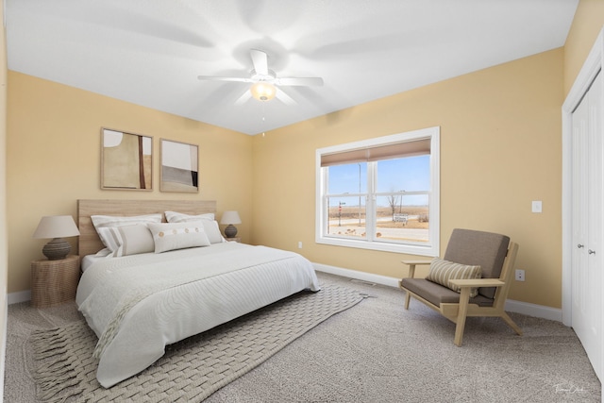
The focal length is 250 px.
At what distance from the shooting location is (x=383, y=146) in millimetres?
3645

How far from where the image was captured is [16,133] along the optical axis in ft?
9.20

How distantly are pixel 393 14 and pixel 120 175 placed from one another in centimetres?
382

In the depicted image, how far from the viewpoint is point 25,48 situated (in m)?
2.41

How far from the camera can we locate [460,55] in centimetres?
257

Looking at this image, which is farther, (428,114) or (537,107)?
(428,114)

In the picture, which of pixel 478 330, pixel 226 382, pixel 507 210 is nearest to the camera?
pixel 226 382

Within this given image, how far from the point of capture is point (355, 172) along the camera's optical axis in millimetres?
4059

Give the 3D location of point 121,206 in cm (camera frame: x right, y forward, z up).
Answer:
(-251, 351, -7)

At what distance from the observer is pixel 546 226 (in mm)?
2469

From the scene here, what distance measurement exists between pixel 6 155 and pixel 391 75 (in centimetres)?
428

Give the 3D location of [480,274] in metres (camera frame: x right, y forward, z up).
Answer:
(1.60, 2.26, -0.65)

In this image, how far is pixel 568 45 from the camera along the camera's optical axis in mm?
2252

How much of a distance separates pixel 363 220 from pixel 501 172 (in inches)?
72.0

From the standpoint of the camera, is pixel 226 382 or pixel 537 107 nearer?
pixel 226 382

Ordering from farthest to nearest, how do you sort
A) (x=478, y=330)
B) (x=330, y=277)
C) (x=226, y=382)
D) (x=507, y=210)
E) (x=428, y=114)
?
(x=330, y=277) > (x=428, y=114) > (x=507, y=210) > (x=478, y=330) > (x=226, y=382)

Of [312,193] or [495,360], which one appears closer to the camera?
[495,360]

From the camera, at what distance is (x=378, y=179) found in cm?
381

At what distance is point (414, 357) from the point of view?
1874mm

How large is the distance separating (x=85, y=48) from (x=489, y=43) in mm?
3846

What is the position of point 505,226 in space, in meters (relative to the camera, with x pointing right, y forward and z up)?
(2.16, 2.68, -0.26)

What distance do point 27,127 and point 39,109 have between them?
258 mm

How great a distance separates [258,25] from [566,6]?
2.40 metres
